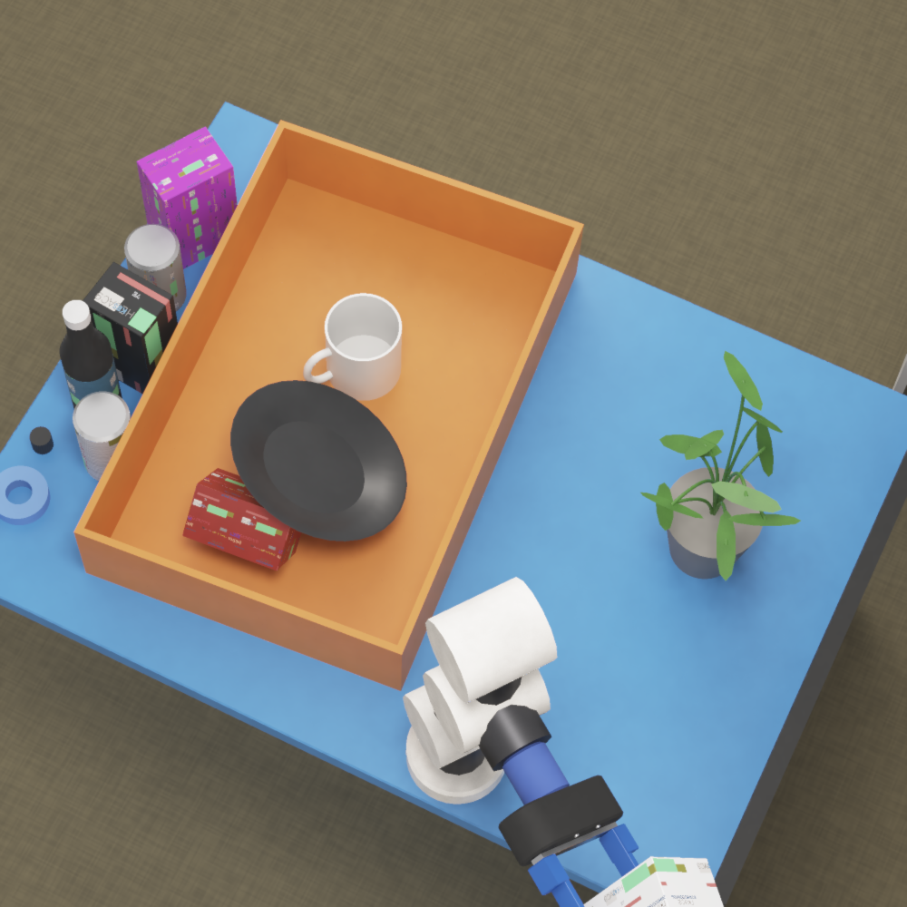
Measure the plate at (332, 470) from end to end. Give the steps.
True size ≈ 22.4 cm
Edges: (242, 403), (395, 518)
Apparent size = √((395 - 242)² + (518 - 403)²) = 191 px
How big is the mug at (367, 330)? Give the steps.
True size ≈ 12.3 cm
Edges: (344, 392), (380, 298)
Apparent size = √((380 - 344)² + (392 - 298)²) = 101 px
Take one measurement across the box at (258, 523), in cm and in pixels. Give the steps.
True size ≈ 13.2 cm
Edges: (192, 499), (298, 538)
Apparent size = √((298 - 192)² + (538 - 499)²) = 113 px
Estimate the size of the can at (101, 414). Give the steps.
True size ≈ 8.5 cm
Edges: (81, 455), (113, 392)
Apparent size = √((113 - 81)² + (455 - 392)²) = 71 px
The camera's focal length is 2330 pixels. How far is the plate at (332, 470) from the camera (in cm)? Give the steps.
Distance = focal length × true size / apparent size = 2330 × 22.4 / 191 = 273.3 cm
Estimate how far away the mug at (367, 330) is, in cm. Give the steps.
Distance = focal length × true size / apparent size = 2330 × 12.3 / 101 = 283.8 cm
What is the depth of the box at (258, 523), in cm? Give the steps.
Distance = focal length × true size / apparent size = 2330 × 13.2 / 113 = 272.2 cm
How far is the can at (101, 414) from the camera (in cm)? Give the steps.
Distance = focal length × true size / apparent size = 2330 × 8.5 / 71 = 278.9 cm
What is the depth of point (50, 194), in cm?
371.2
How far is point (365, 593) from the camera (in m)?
2.749
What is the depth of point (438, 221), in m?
2.946
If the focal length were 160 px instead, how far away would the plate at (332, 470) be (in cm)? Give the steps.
Distance = focal length × true size / apparent size = 160 × 22.4 / 191 = 18.8 cm
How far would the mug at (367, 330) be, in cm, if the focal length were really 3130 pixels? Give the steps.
Distance = focal length × true size / apparent size = 3130 × 12.3 / 101 = 381.2 cm
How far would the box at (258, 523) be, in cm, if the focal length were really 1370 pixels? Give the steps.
Distance = focal length × true size / apparent size = 1370 × 13.2 / 113 = 160.0 cm
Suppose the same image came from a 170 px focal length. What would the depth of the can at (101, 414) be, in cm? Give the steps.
Distance = focal length × true size / apparent size = 170 × 8.5 / 71 = 20.4 cm
